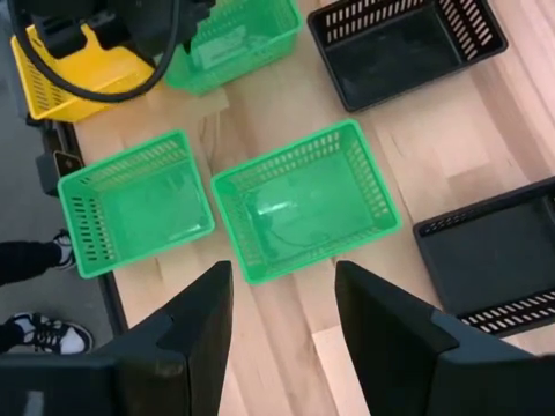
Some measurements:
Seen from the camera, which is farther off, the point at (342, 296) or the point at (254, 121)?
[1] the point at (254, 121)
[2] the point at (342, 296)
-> 1
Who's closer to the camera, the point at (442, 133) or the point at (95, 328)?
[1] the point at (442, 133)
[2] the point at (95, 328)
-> 1
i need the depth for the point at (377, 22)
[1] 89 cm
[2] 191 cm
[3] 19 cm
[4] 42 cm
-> 4
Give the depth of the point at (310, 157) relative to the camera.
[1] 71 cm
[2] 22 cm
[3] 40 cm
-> 3
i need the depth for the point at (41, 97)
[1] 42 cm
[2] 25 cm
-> 1
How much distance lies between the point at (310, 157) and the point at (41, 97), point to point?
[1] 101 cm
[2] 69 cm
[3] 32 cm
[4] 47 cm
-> 3
